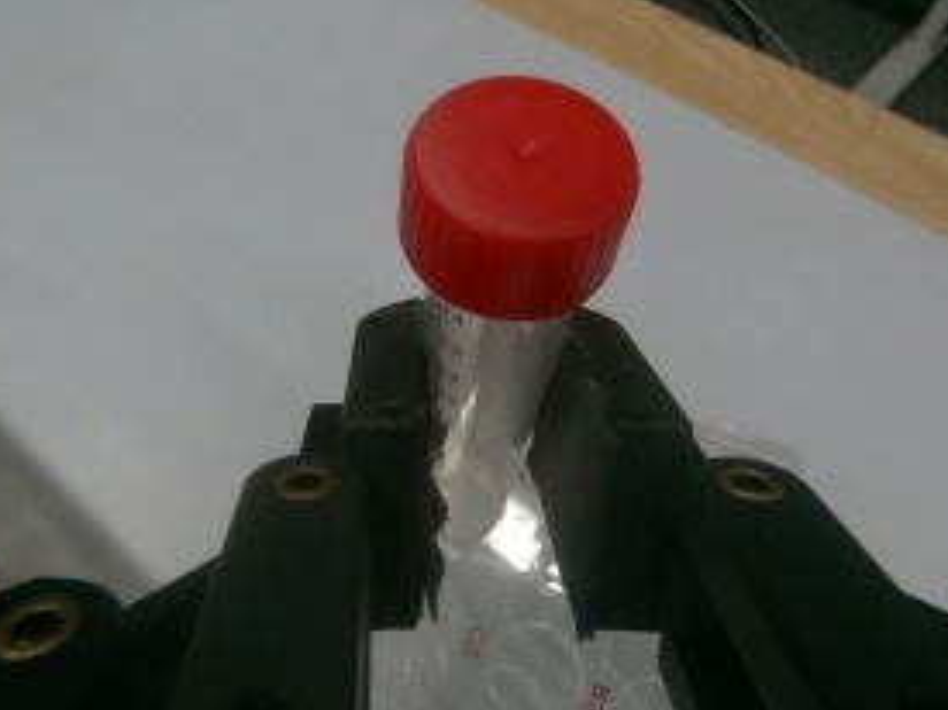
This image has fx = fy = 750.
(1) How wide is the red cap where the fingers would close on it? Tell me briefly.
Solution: The red cap has a width of 1.6 centimeters.
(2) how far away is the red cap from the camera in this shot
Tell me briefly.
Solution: From where the picture was taken, the red cap is about 5.1 centimeters away.
